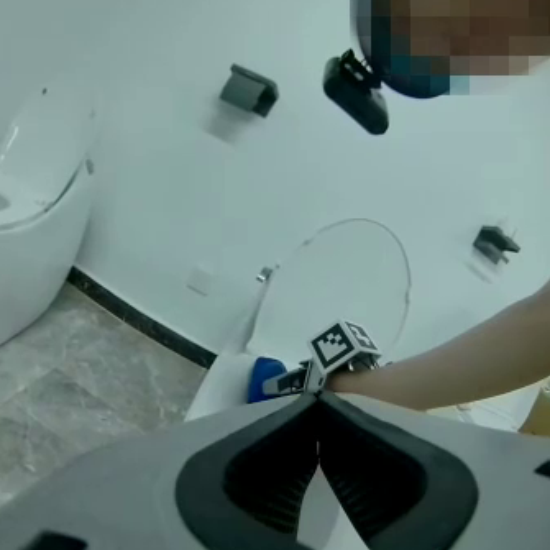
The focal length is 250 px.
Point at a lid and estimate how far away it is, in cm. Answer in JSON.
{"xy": [350, 271], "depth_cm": 59.9}
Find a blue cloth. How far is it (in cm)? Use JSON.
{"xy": [265, 368], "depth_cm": 44.4}
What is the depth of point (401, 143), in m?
0.832
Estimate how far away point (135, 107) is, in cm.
77.2
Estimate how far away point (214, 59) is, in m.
0.748
